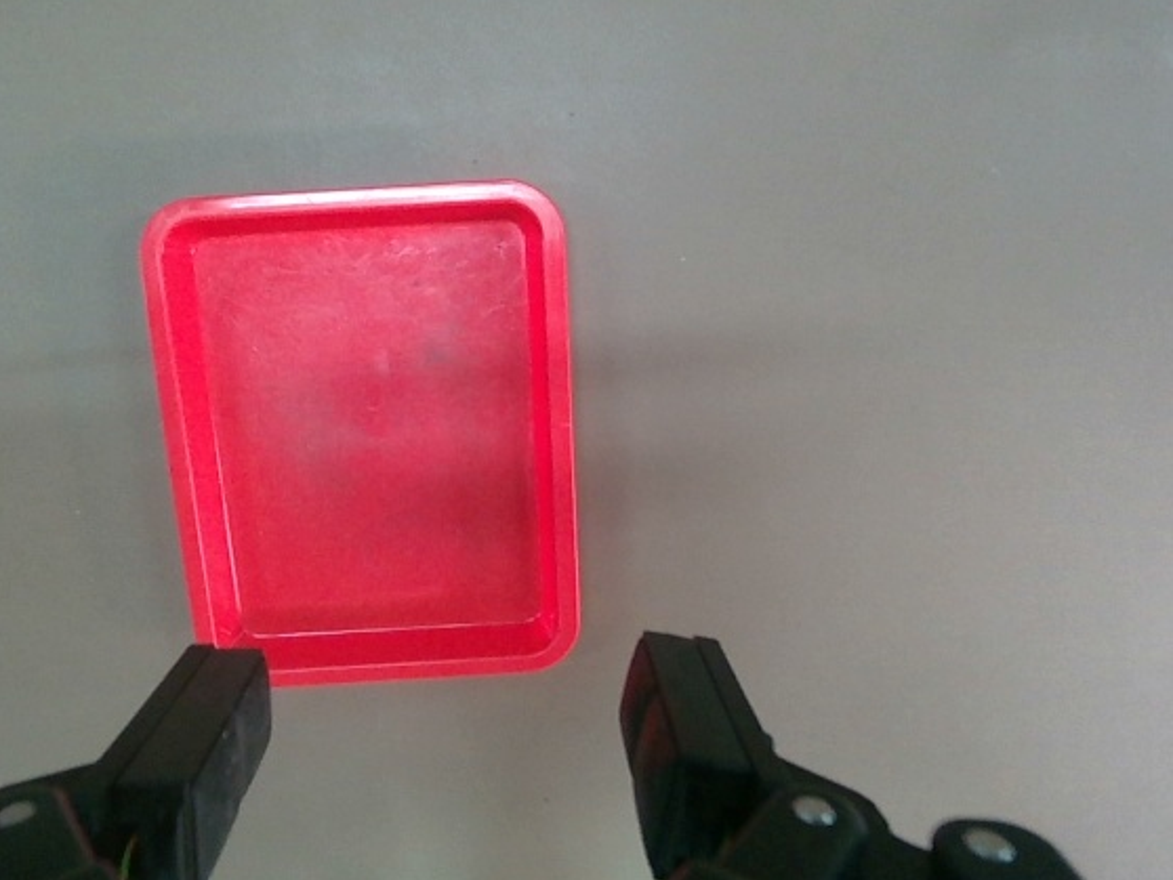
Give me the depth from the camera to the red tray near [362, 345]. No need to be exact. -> approximately 55 centimeters
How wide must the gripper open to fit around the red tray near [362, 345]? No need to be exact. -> approximately 26 centimeters
